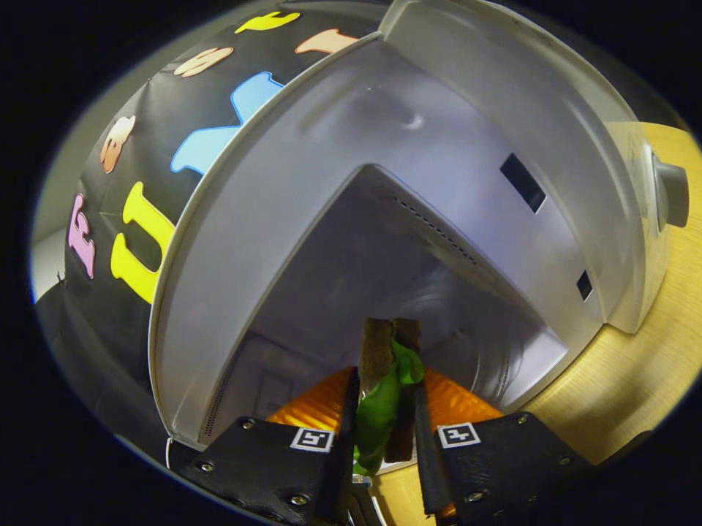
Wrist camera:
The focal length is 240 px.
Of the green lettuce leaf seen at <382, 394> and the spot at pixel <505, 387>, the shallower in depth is the green lettuce leaf seen at <382, 394>.
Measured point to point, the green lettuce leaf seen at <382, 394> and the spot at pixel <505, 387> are 101 mm apart.
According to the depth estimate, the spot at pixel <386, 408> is 83 mm from the camera.
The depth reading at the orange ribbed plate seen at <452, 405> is 75 mm.
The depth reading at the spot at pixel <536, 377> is 102 mm.
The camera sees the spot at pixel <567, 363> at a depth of 98 mm.
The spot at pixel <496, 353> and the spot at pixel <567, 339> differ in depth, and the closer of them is the spot at pixel <567, 339>.
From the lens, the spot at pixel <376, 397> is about 87 mm away.
